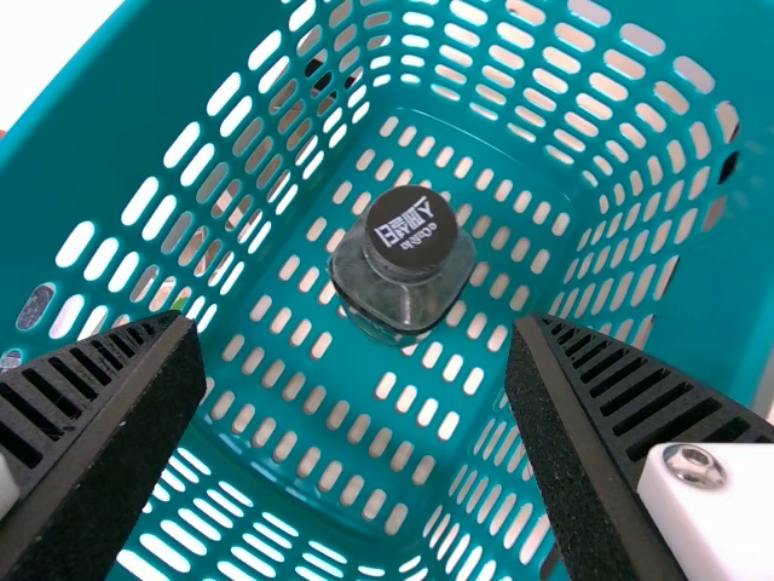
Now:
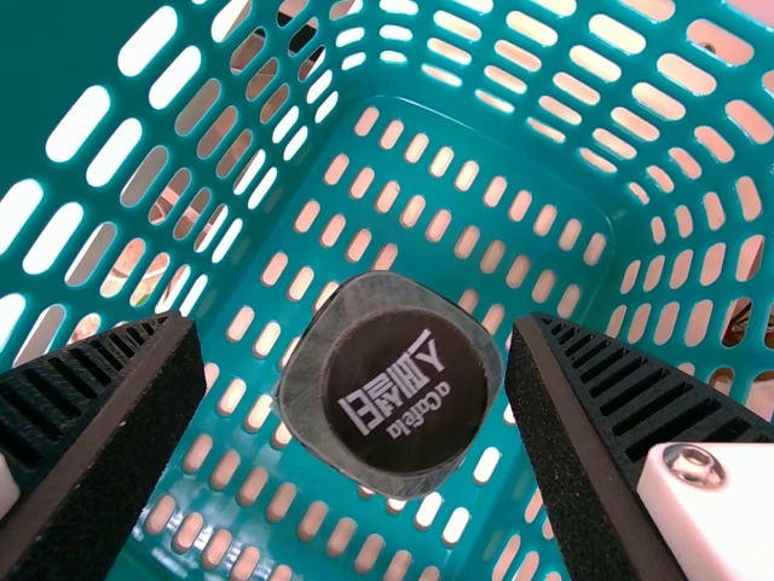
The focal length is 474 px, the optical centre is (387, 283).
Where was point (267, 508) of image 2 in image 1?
[303, 405]
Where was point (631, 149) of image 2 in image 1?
[581, 143]
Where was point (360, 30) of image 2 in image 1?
[388, 58]
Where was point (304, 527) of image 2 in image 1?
[330, 420]
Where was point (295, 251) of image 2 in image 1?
[332, 216]
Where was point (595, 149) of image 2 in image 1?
[557, 145]
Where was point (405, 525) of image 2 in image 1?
[409, 423]
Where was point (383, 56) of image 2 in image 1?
[403, 78]
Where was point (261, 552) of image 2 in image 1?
[297, 436]
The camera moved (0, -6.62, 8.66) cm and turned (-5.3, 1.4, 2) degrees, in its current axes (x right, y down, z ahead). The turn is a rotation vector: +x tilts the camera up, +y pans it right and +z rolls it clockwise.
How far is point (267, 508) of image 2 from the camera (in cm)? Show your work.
Same point in image 1: (303, 405)
Lens distortion: small
Corrected for the turn = (303, 405) rotated by (5.3, -1.4, -2) degrees = (296, 363)
Shift in y = 363 - 508 = -145 px
Pixels from centre = 363 - 283 = 80 px
Depth = (focal length · move down - pixels from centre · move ahead) / shift = (474 · (-6.62) - 80 · 8.66) / (-145) = (-3137.88 - 692.8) / (-145) = -3830.68 / (-145) = 26.4 cm
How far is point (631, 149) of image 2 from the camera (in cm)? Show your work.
Same point in image 1: (581, 143)
Lens distortion: small
Corrected for the turn = (581, 143) rotated by (5.3, -1.4, -2) degrees = (568, 89)
Shift in x = 568 - 631 = -63 px
Pixels from centre = 568 - 387 = 181 px
Depth = (focal length · move right - pixels from centre · move ahead) / shift = (474 · 0 - 181 · 8.66) / (-63) = (0 - 1567.46) / (-63) = -1567.46 / (-63) = 24.9 cm
